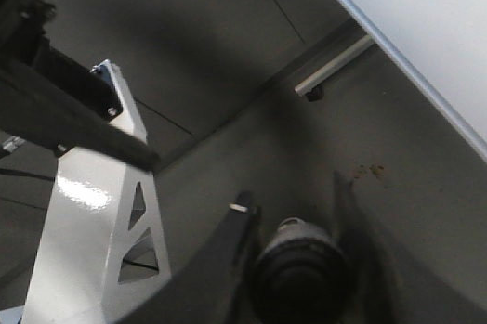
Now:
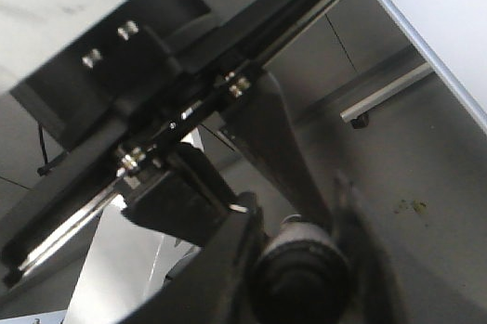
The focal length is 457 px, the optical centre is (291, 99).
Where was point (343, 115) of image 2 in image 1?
[297, 89]
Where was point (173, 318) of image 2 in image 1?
on the gripper
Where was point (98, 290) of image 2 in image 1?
[54, 281]
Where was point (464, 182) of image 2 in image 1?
[416, 141]
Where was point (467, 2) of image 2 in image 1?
out of view
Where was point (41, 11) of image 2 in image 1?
out of view
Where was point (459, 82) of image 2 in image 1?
[389, 39]
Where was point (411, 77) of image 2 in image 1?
[359, 47]
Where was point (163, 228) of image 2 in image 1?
moved
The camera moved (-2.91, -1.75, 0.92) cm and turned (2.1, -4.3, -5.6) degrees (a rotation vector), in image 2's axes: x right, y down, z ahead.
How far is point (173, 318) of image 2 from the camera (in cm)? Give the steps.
Match in image 1: it moves with the camera, so can't triangulate
Estimated depth ≈ 6.4 cm
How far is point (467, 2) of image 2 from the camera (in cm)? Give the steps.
Match in image 1: out of view, so can't triangulate
Estimated depth ≈ 46.2 cm
